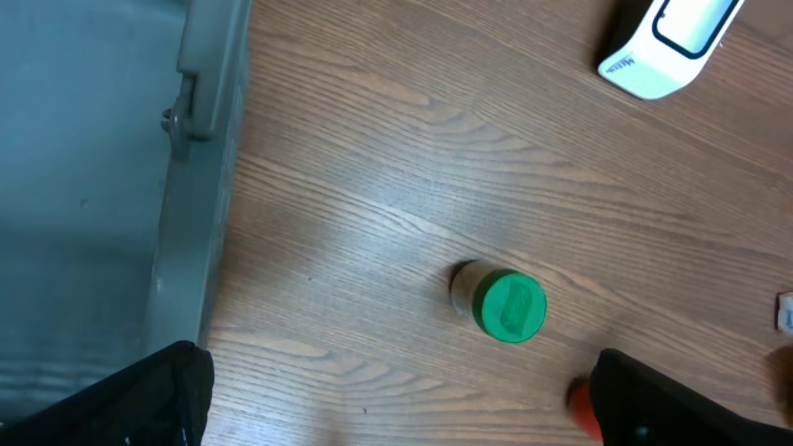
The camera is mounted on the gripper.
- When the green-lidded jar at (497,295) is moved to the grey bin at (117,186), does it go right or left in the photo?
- Left
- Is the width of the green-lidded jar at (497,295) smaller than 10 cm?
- Yep
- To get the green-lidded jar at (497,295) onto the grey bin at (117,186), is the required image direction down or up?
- Up
